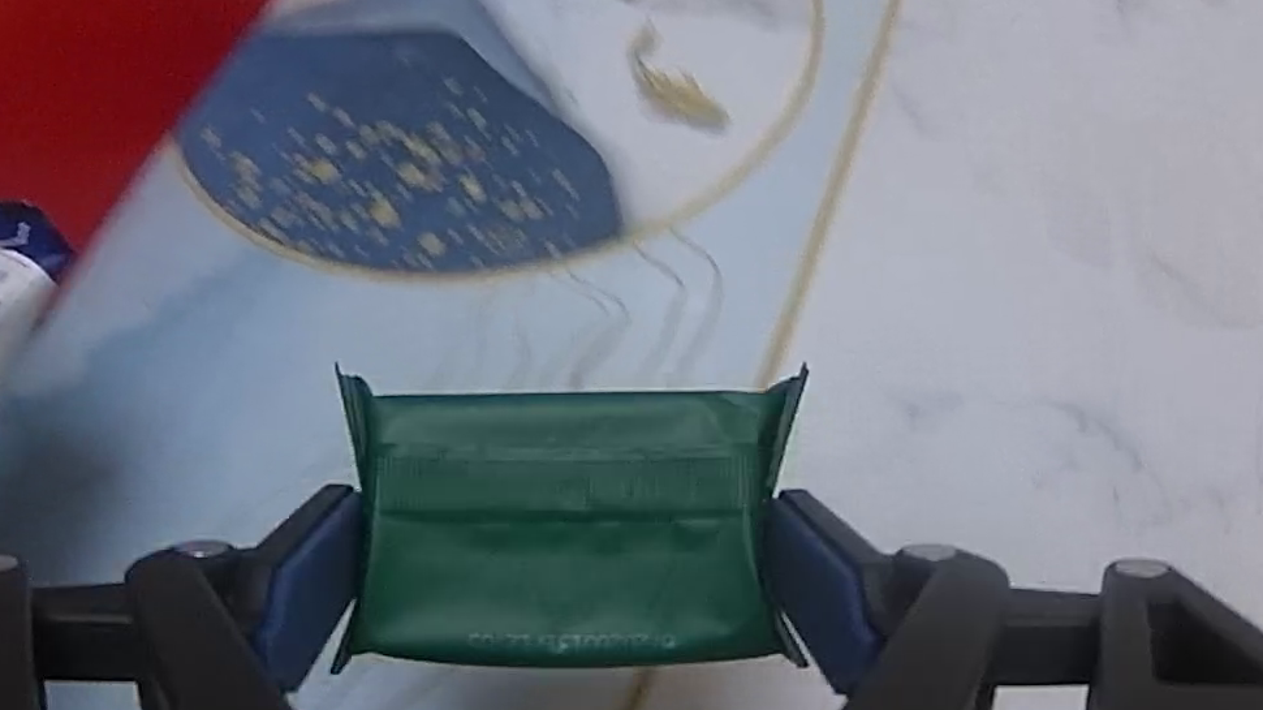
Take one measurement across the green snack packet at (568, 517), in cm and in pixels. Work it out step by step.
Actual size ≈ 4.1 cm
Endpoints: (568, 667), (569, 393)
Apparent size = √((569 − 568)² + (667 − 393)²) = 274 px
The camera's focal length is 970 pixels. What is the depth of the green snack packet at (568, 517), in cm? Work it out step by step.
Depth = focal length × actual size ÷ apparent size = 970 × 4.1 ÷ 274 = 14.5 cm
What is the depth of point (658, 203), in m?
0.286
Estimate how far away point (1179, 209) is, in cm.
26.9
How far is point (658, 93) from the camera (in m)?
0.309
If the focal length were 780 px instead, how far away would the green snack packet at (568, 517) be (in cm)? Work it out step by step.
Depth = focal length × actual size ÷ apparent size = 780 × 4.1 ÷ 274 = 11.7 cm
